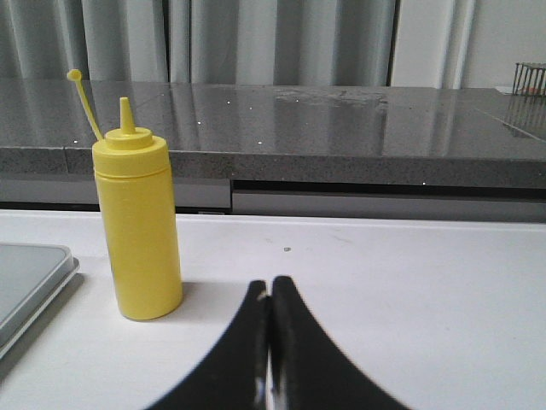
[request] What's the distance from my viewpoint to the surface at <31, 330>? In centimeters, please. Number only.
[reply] 37.5
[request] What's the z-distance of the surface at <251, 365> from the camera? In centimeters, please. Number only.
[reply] 7.3
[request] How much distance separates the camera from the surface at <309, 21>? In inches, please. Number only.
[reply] 44.0
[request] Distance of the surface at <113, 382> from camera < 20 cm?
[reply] no
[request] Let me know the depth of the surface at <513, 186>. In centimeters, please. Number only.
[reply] 56.1
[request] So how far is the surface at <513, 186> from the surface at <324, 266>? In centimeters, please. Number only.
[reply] 28.6
